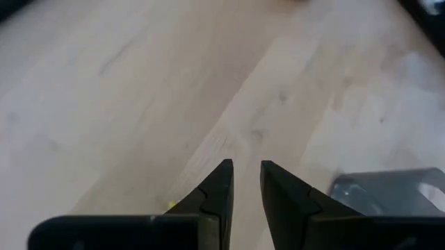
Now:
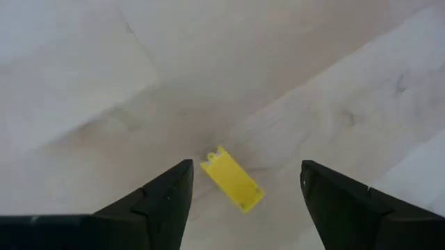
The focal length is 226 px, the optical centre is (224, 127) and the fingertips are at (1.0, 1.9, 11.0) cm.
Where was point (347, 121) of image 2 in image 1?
[257, 137]
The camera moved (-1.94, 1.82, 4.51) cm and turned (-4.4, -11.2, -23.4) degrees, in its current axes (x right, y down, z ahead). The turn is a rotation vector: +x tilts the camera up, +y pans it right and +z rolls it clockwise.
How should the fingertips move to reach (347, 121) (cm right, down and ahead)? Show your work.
In image 1: (257, 137)
Lens distortion: small
With the camera's turn undone = (257, 137) rotated by (4.4, 11.2, 23.4) degrees = (299, 142)
Shift in x = 299 - 347 = -48 px
Pixels from centre = 299 - 224 = 75 px
Depth = (focal length * move right - pixels from centre * move ahead) / shift = (226 * (-1.94) - 75 * 4.51) / (-48) = (-438.44 - 338.25) / (-48) = -776.69 / (-48) = 16.2 cm
Right of the camera = (x - centre x) * depth / focal length = (347 - 224) * 16.2 / 226 = 8.8 cm
Down from the camera = (y - centre y) * depth / focal length = (121 - 127) * 16.2 / 226 = -0.4 cm
Offset = (right, down, depth) - fingertips = (8.8, -0.4, 16.2) - (1.0, 1.9, 11.0) = (7.8, -2.3, 5.2) cm
Would closing now pinch that exact spot? no
